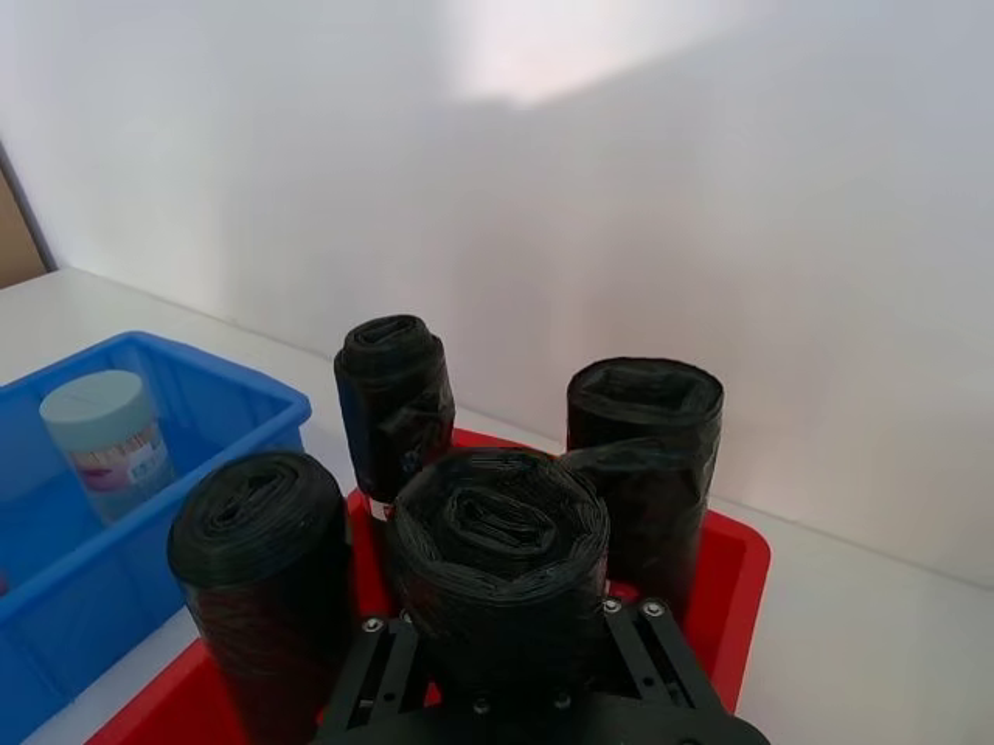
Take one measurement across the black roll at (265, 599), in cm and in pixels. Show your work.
Physical span ≈ 3.8 cm
Opposite edges: (186, 604), (346, 595)
Span in the image = √((346 - 186)² + (604 - 595)²) = 160 px
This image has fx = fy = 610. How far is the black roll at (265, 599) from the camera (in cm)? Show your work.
Depth = focal length · physical span / span in the image = 610 · 3.8 / 160 = 14.5 cm
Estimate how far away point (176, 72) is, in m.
0.446
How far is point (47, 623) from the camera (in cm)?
25.0
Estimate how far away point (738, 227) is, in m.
0.292
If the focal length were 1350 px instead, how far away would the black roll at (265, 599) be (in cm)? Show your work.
Depth = focal length · physical span / span in the image = 1350 · 3.8 / 160 = 32.1 cm
